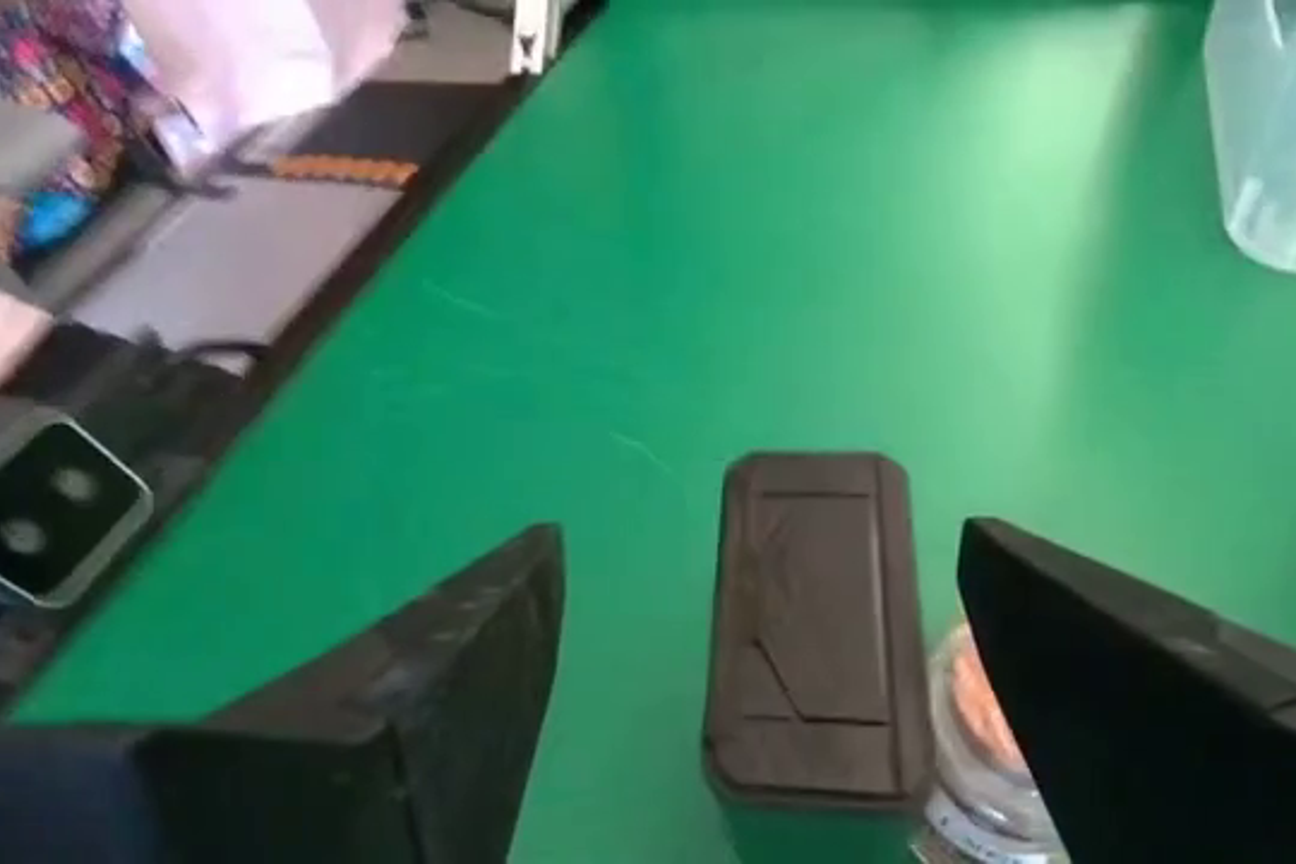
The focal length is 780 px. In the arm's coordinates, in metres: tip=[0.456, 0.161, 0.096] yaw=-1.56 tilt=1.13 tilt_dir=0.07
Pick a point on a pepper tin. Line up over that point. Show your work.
Pepper tin: at (814, 618)
Spot straight below the gripper: (769, 642)
Gap right in the image ≈ 0.008 m
Gap up in the image ≈ 0.004 m
Image right, in the arm's axes = (cos(yaw), sin(yaw)) = (cos(-1.56), sin(-1.56)) = (0.011, -1.000)
Image up, in the arm's axes = (-sin(yaw), cos(yaw)) = (1.000, 0.011)
Move = gap right * image right + gap up * image up = 0.008 * (0.011, -1.000) + 0.004 * (1.000, 0.011) = (0.004, -0.008) m
New position = tip + move = (0.456, 0.161) + (0.004, -0.008) = (0.460, 0.153) m
Distance to move = sqrt(0.004^2 + (-0.008)^2) = 0.009 m
Lined up before moving (within 0.02 m)? 0.009 < 0.02, so yes
